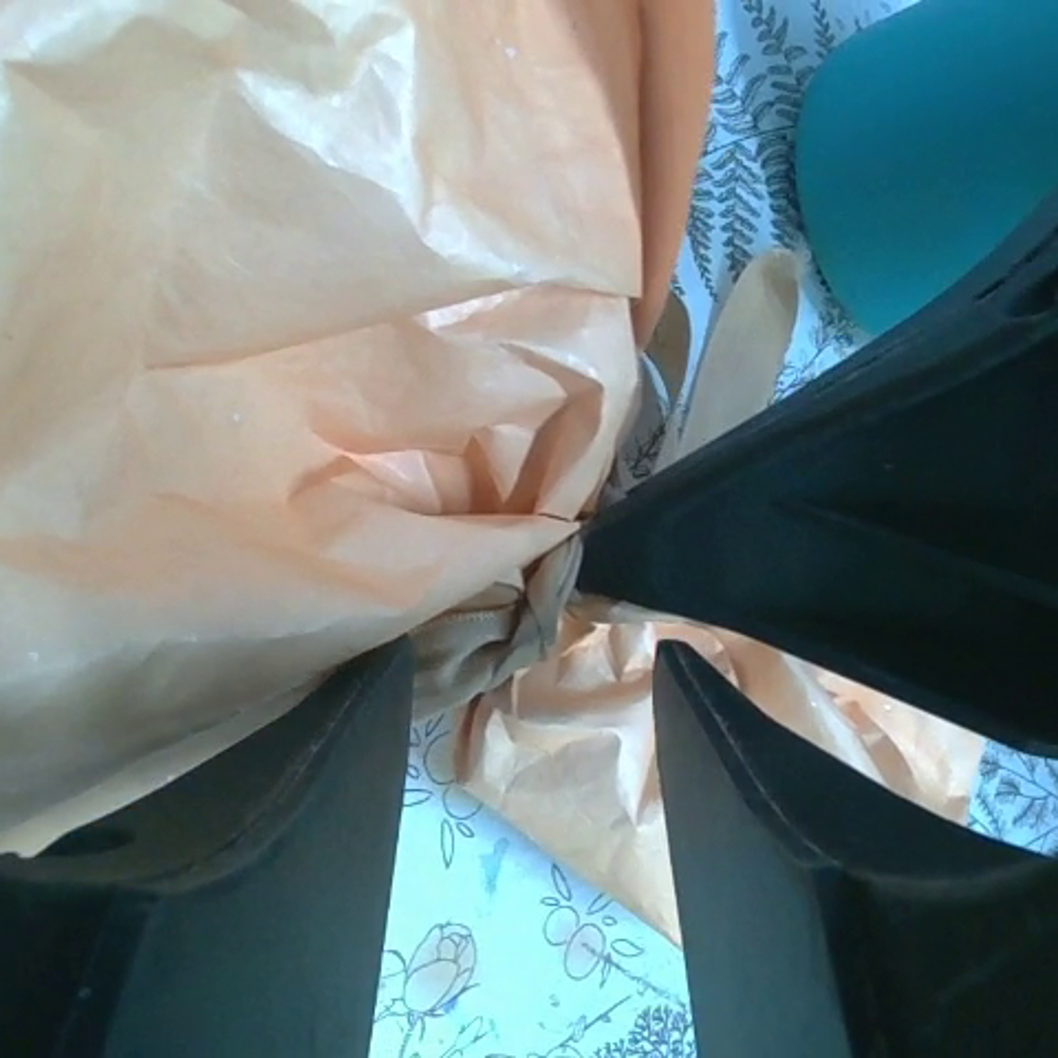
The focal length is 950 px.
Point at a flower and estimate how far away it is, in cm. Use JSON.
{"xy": [439, 970], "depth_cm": 19.6}
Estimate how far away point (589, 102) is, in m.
0.139
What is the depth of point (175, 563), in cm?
12.2
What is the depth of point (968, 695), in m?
0.138
